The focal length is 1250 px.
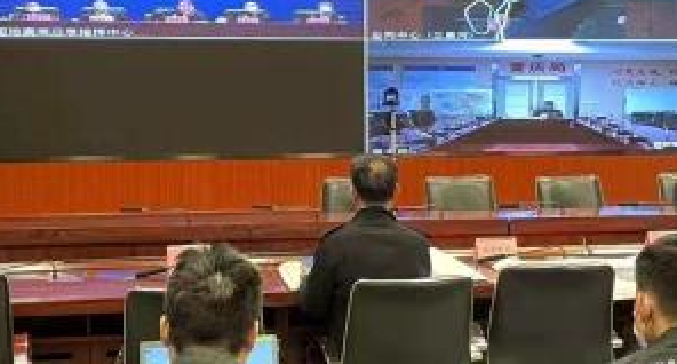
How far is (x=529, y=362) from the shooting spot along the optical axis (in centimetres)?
395

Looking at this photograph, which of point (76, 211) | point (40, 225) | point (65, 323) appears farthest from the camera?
point (76, 211)

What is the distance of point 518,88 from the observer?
948 cm

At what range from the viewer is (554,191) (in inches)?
285

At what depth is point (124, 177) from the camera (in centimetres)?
900

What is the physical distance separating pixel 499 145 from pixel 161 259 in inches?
180

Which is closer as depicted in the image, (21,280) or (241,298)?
(241,298)

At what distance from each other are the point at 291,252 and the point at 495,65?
3829 millimetres

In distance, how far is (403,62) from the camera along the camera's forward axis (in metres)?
9.29

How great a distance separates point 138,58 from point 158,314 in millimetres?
5597

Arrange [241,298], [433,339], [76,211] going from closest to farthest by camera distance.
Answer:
[241,298], [433,339], [76,211]

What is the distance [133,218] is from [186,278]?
179 inches

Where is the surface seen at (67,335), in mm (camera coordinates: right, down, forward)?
(-988, 560, 4593)

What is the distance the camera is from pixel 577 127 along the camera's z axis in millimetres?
9596

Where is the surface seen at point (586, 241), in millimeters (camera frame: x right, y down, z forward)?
(1233, 296, 6188)

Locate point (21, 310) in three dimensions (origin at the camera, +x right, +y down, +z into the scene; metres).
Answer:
(-1.04, 0.42, 4.14)

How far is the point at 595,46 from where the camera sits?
9.54m

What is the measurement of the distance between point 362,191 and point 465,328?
0.68 m

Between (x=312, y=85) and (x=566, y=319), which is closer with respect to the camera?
(x=566, y=319)

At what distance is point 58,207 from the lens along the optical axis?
8.92 m

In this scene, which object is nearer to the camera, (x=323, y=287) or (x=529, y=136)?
(x=323, y=287)

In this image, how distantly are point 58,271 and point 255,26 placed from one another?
176 inches

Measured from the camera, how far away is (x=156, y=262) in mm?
5182
